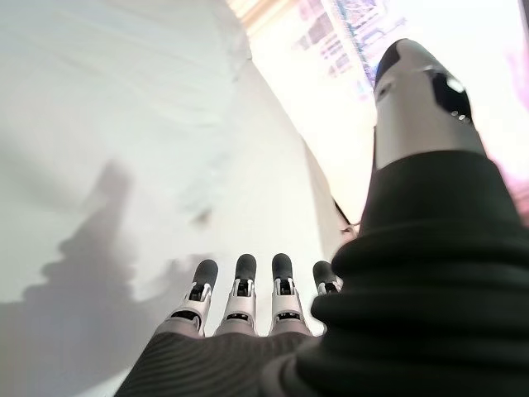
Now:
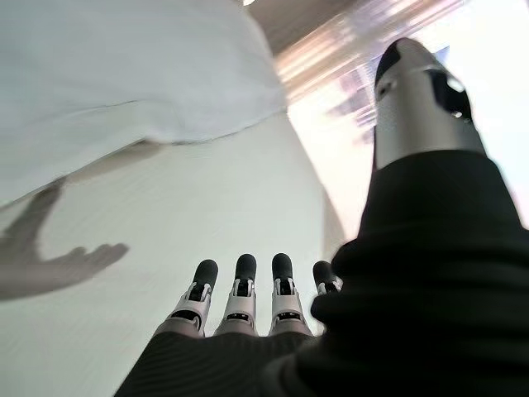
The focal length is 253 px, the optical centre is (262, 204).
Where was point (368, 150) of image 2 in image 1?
[338, 84]
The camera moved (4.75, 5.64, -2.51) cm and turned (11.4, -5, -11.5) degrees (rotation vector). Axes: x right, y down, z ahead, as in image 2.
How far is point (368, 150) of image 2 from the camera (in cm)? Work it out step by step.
In image 1: (338, 84)
Lens distortion: small
Corrected for the turn = (338, 84) rotated by (-11.4, 5, 11.5) degrees = (374, 157)
Shift in y = 157 - 150 = 7 px, too small to triangulate
Depth by eye ≈ 225.5 cm
